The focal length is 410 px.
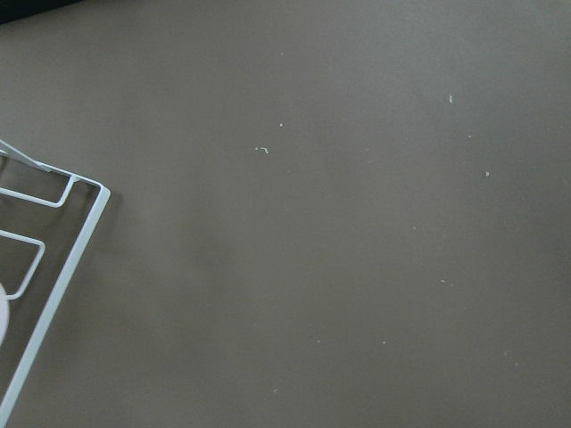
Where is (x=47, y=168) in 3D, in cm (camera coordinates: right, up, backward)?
(-17.4, 3.5, -30.3)

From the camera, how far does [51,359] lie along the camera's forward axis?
280 millimetres

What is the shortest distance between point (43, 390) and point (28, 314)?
0.05 m

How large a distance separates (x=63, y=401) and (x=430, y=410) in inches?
9.74

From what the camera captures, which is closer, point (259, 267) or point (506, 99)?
point (259, 267)

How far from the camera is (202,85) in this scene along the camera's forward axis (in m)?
0.33

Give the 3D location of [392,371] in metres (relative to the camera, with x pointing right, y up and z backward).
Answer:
(0.074, -0.108, -0.288)

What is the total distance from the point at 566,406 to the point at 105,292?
1.092 feet

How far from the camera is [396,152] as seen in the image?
0.32 meters

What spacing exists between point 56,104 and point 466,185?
1.051 ft

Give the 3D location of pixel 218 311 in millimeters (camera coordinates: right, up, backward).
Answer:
(-48, -67, -292)

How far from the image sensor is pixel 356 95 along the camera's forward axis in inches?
12.99

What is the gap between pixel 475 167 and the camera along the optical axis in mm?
322

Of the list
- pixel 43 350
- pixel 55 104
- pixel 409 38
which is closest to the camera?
pixel 43 350

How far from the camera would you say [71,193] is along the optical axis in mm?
304

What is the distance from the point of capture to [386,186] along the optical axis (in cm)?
31.5

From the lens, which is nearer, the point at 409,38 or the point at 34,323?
the point at 34,323

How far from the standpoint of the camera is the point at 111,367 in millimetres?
281

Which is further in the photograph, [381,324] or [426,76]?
[426,76]

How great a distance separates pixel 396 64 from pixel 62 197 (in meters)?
0.28

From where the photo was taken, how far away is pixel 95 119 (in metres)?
0.32

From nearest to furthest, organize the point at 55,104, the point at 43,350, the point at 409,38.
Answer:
the point at 43,350
the point at 55,104
the point at 409,38

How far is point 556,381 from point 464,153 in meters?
0.18
